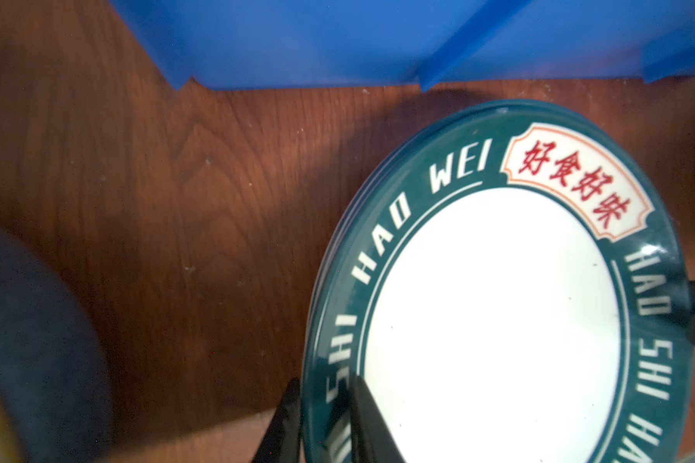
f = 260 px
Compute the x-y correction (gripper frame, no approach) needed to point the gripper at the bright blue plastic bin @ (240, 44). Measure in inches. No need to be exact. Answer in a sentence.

1 inch to the left and 4 inches up should do it.

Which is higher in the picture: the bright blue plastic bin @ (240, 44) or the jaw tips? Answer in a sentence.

In the picture, the bright blue plastic bin @ (240, 44) appears higher than the jaw tips.

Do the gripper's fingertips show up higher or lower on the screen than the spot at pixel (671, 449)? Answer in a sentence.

In the photo, the gripper's fingertips appear higher than the spot at pixel (671, 449).

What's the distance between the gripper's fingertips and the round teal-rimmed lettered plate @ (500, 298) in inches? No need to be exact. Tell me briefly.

Around 4 inches, I'd say.

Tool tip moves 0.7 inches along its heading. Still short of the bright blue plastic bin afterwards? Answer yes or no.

Yes

